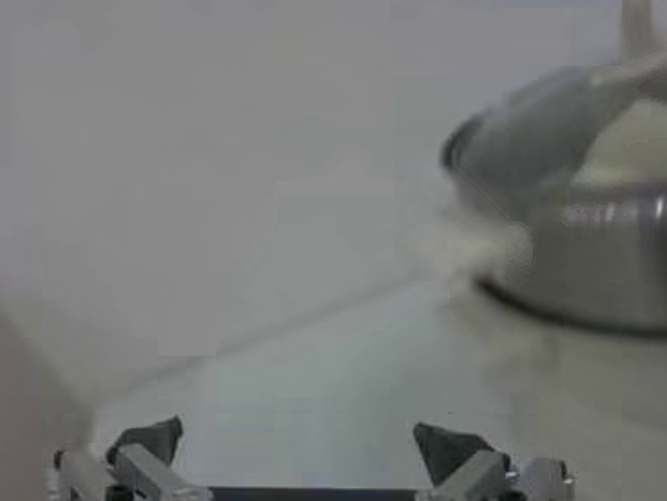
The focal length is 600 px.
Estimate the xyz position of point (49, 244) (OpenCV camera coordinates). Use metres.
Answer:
(-0.326, -0.008, 0.657)

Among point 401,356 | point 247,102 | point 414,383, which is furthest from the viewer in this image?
point 247,102

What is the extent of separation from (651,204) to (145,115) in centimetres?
52.3

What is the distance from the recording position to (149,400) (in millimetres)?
678

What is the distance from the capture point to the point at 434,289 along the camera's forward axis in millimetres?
689

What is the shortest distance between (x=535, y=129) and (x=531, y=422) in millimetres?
199

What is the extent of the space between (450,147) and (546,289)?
131 millimetres

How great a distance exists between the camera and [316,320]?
0.72 metres

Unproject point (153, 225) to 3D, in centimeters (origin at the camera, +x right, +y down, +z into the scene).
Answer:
(-20.7, -2.8, 66.7)

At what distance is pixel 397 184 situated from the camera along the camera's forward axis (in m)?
0.69

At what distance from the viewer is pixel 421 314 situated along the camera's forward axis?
0.65m

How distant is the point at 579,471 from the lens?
0.36 m

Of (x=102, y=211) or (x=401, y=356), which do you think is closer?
(x=401, y=356)

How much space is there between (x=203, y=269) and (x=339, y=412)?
252 mm

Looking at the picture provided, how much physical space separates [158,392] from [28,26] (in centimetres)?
42.1

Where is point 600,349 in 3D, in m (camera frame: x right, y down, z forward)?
(0.126, 0.047, 0.293)

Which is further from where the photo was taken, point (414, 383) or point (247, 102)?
point (247, 102)

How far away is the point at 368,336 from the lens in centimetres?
64.1

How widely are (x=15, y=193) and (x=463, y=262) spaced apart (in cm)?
54.0

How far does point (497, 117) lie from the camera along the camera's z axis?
42.6 cm

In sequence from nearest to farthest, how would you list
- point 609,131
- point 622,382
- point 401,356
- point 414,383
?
1. point 622,382
2. point 609,131
3. point 414,383
4. point 401,356

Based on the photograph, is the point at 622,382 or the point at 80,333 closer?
the point at 622,382

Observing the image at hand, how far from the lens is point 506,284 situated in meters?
0.33
